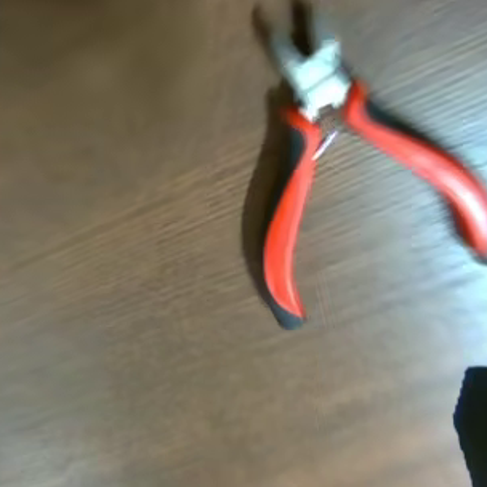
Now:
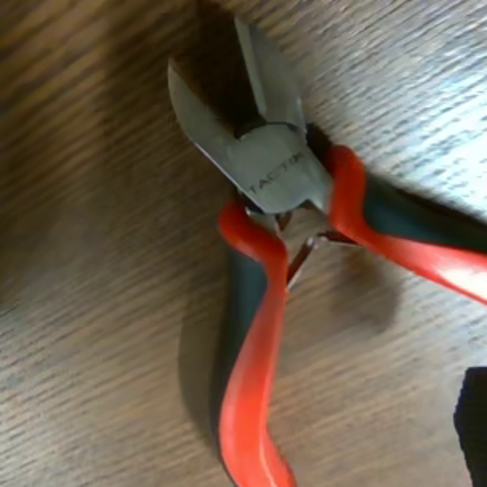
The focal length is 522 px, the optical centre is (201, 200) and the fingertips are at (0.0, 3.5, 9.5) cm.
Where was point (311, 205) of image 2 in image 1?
[336, 107]
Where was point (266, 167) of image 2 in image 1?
[315, 79]
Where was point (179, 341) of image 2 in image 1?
[245, 196]
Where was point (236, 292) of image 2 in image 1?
[288, 151]
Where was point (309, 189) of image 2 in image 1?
[337, 95]
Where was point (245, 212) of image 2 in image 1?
[298, 109]
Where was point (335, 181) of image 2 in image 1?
[351, 91]
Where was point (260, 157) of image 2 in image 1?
[313, 72]
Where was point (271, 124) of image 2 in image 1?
[322, 54]
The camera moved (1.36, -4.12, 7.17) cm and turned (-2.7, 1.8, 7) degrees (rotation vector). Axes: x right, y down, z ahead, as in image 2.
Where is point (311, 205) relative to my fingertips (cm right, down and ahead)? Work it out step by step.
Match in image 1: (336, 107)
Lens distortion: small
With the camera's turn undone = (336, 107) rotated by (2.7, -1.8, -7) degrees = (306, 67)
Parallax in y = 67 − 205 = -138 px
Pixels from centre = 67 − 200 = -133 px
Depth = (focal length × move down − pixels from centre × move ahead) / parallax = (522 × (-4.12) − (-133) × 7.17) / (-138) = (-2150.64 − (-953.61)) / (-138) = -1197.03 / (-138) = 8.7 cm
Right of the camera = (x − centre x) × depth / focal length = (311 − 201) × 8.7 / 522 = 1.8 cm
Down from the camera = (y − centre y) × depth / focal length = (205 − 200) × 8.7 / 522 = 0.1 cm
Offset = (right, down, depth) − fingertips = (1.8, 0.1, 8.7) − (0.0, 3.5, 9.5) = (1.8, -3.4, -0.8) cm
Would the fingertips close on that exact spot? no
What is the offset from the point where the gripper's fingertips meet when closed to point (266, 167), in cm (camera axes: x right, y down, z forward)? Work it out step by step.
Match in image 1: (315, 79)
Lens distortion: small
With the camera's turn undone = (315, 79) rotated by (2.7, -1.8, -7) degrees = (282, 41)
Parallax in y = 41 − 167 = -126 px
Pixels from centre = 41 − 200 = -159 px
Depth = (focal length × move down − pixels from centre × move ahead) / parallax = (522 × (-4.12) − (-159) × 7.17) / (-126) = (-2150.64 − (-1140.03)) / (-126) = -1010.61 / (-126) = 8.0 cm
Right of the camera = (x − centre x) × depth / focal length = (266 − 201) × 8.0 / 522 = 1.0 cm
Down from the camera = (y − centre y) × depth / focal length = (167 − 200) × 8.0 / 522 = -0.5 cm
Offset = (right, down, depth) − fingertips = (1.0, -0.5, 8.0) − (0.0, 3.5, 9.5) = (1.0, -4.0, -1.5) cm
Would the fingertips close on that exact spot? no
